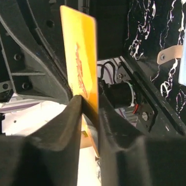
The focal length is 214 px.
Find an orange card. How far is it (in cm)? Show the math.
Location: (80, 58)
Endpoints: (77, 10), (87, 101)
Size in pixels = √((87 - 77)² + (101 - 10)²) = 92 px
Real size ≈ 5.2 cm
Distance from the camera = focal length · real size / size in pixels = 214 · 5.2 / 92 = 12.1 cm
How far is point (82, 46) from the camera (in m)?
0.115
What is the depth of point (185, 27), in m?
0.329
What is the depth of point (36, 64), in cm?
18.7
